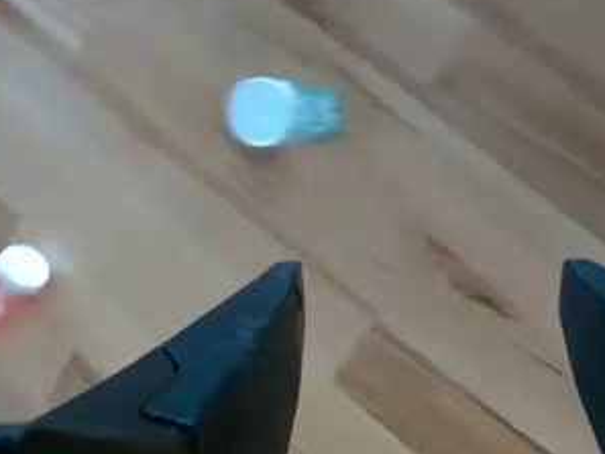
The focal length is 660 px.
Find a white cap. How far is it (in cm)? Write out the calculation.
Position in the image: (21, 267)
Edges: (3, 250), (41, 288)
Size in the image = √((41 − 3)² + (288 − 250)²) = 54 px
True size ≈ 2.7 cm
Depth = focal length × true size / size in the image = 660 × 2.7 / 54 = 33.0 cm
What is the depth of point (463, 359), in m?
0.30
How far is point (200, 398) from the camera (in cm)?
6.2
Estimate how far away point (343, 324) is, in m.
0.31
